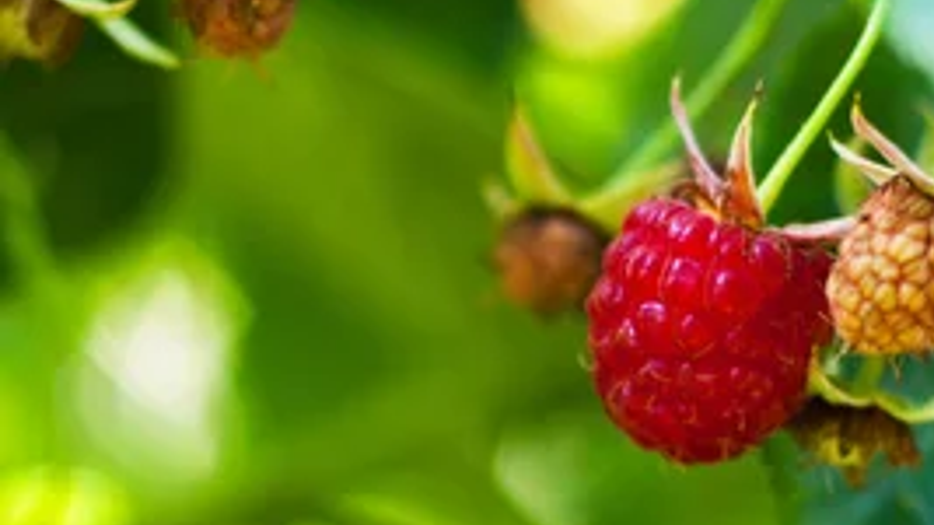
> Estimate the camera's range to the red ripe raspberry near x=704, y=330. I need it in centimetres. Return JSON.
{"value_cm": 27.0}
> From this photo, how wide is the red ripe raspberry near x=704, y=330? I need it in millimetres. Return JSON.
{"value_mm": 18}
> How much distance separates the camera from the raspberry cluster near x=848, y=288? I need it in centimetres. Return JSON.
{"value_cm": 26.4}
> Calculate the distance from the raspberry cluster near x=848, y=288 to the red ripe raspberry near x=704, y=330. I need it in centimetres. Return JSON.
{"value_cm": 1.2}
